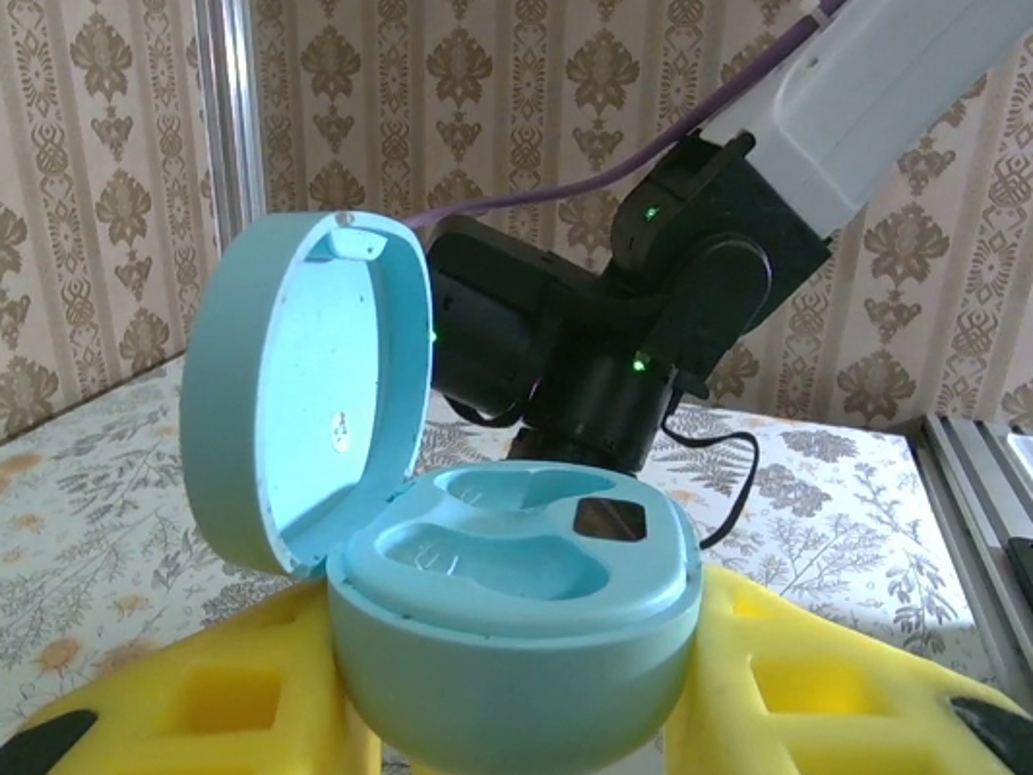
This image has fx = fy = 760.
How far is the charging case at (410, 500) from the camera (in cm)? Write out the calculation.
True size ≈ 5.7 cm
Opposite edges: (208, 291), (644, 740)
Size in pixels = √((644 - 208)² + (740 - 291)²) = 626 px
Depth = focal length · true size / size in pixels = 760 · 5.7 / 626 = 6.9 cm
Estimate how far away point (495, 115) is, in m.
0.739
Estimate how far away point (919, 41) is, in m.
0.271
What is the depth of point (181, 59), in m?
0.756
